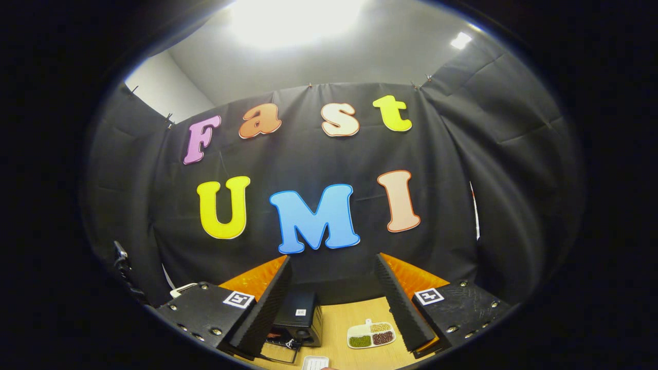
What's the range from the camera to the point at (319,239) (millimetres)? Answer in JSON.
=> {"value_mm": 651}
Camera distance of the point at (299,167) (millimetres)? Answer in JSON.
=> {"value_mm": 694}
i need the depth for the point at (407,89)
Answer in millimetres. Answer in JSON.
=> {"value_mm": 767}
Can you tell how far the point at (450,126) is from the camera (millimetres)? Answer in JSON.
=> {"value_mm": 629}
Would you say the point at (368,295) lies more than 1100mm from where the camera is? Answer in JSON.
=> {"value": false}
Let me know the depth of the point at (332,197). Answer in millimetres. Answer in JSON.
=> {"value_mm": 679}
